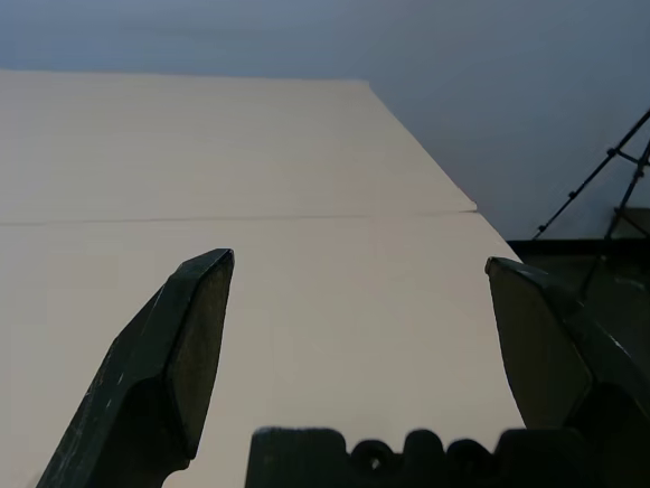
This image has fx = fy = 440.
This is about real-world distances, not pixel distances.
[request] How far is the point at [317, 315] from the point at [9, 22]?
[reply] 99.5 centimeters
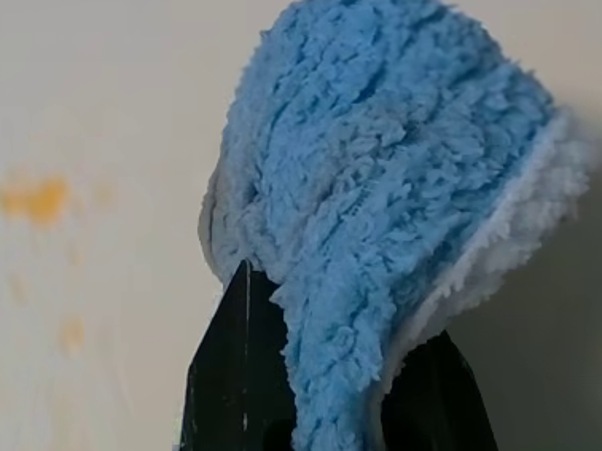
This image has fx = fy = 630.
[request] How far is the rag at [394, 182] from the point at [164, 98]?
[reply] 21.8 centimeters
